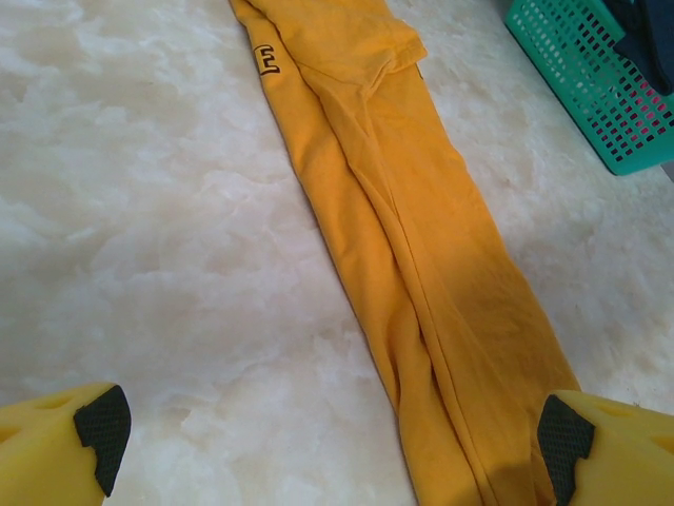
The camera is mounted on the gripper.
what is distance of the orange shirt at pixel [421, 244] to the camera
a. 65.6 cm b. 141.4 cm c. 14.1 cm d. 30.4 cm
d. 30.4 cm
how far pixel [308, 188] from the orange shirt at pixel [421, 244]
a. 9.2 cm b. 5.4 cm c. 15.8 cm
a. 9.2 cm
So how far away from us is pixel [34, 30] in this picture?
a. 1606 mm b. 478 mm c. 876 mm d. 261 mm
d. 261 mm
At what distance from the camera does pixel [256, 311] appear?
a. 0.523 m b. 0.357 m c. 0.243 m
c. 0.243 m
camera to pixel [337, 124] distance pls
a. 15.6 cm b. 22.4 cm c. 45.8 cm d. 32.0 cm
d. 32.0 cm
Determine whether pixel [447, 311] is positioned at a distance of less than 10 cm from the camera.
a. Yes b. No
b. No
